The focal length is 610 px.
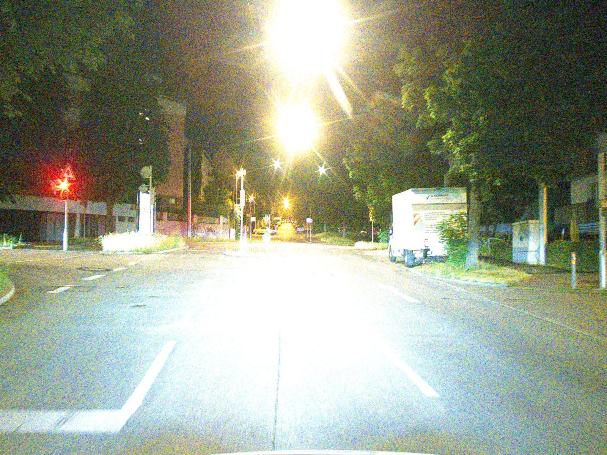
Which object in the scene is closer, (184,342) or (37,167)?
(184,342)

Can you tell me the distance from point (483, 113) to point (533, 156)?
227 centimetres

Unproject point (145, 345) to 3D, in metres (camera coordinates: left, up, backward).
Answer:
(2.00, -1.42, -7.73)

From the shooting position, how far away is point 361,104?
35149 millimetres

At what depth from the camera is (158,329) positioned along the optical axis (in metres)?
8.97

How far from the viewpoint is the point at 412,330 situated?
31.0 feet

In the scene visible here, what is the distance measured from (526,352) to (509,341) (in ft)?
2.72

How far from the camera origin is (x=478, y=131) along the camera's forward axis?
18.8 metres

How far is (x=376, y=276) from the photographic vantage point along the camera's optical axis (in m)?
20.5

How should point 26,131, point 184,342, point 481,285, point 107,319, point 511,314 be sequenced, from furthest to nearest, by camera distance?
point 26,131 > point 481,285 > point 511,314 > point 107,319 > point 184,342

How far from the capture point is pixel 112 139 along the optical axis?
39.7m

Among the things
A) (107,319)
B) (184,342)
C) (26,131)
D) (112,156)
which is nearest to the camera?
(184,342)

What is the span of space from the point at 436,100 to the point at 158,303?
11573 millimetres

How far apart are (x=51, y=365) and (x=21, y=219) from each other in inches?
1968

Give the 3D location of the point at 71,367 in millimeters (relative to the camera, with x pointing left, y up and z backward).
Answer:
(2490, -1427, -6554)

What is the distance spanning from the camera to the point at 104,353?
23.9 ft

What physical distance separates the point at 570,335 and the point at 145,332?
20.6 feet

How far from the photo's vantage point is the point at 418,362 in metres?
7.17

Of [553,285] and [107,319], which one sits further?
[553,285]

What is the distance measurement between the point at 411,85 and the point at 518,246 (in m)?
8.71

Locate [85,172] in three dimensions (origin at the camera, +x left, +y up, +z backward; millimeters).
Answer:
(14041, 3387, -39417)

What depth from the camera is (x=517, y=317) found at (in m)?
11.1

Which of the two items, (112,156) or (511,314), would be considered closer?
(511,314)
